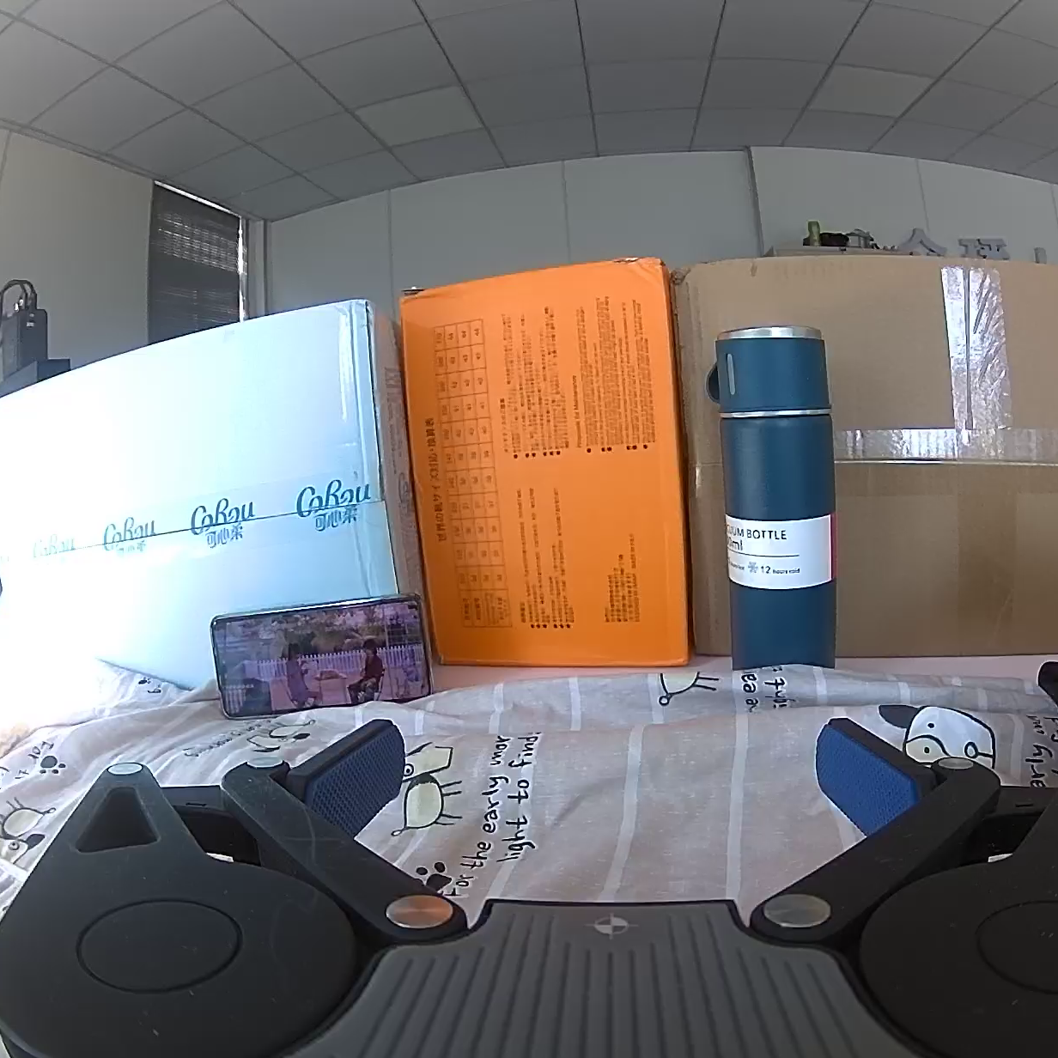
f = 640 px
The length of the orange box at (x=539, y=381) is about 28.2 cm.
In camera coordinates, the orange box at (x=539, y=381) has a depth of 42.5 cm.
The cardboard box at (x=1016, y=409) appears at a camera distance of 35.7 cm.
